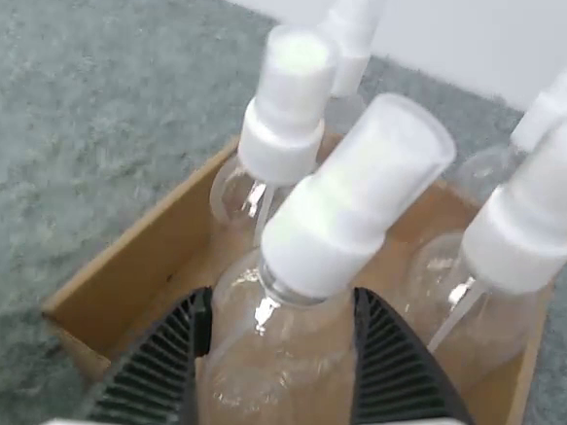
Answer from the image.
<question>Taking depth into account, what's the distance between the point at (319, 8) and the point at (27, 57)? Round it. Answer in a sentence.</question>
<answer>Going straight from the point at (319, 8) to the point at (27, 57) covers 26 cm.</answer>
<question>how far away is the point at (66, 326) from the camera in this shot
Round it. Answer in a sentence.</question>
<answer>The estimated depth of the point at (66, 326) from the camera is 17 cm.</answer>
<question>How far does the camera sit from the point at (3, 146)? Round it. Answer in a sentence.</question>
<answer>The point at (3, 146) has a depth from the camera of 28 cm.</answer>
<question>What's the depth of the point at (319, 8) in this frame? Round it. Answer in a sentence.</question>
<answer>The distance from the camera to the point at (319, 8) comes out to 43 cm.</answer>
